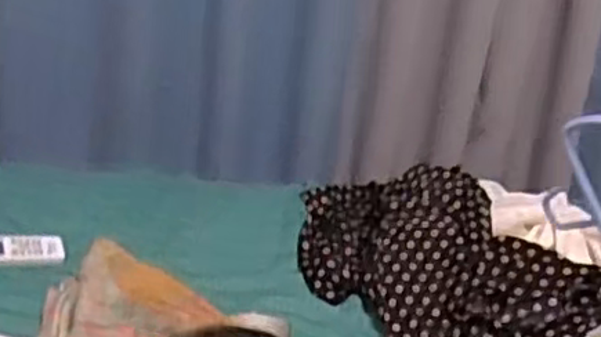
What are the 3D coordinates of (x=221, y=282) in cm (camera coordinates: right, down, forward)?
(-12.2, 17.6, 136.9)

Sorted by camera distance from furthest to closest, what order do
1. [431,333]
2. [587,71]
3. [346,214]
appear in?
[587,71], [346,214], [431,333]

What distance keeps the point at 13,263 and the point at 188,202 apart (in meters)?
0.314

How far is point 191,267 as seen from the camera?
1.394 meters

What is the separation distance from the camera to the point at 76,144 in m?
2.239

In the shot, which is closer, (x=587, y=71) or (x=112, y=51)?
(x=587, y=71)

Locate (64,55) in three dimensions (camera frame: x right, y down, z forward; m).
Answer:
(-0.563, -0.268, 2.133)

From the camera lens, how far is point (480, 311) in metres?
1.257

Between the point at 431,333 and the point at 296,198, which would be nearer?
the point at 431,333

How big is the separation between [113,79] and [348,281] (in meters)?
1.051

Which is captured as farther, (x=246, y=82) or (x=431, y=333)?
(x=246, y=82)

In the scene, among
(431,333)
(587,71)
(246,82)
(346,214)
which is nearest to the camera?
(431,333)

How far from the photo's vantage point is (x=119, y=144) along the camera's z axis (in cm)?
223.4

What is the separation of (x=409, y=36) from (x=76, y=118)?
2.747 ft

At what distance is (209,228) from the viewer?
1477 millimetres

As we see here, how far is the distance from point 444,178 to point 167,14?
87.8cm

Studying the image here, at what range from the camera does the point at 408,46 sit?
203.0 centimetres

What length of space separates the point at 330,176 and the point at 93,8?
0.687m

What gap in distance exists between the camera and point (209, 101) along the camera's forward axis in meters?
2.147

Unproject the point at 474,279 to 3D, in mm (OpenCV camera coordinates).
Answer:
(253, 162, 1286)

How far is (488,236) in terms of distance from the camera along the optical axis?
52.59 inches

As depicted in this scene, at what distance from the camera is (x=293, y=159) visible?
2.187m

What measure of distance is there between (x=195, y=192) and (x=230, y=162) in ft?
2.095
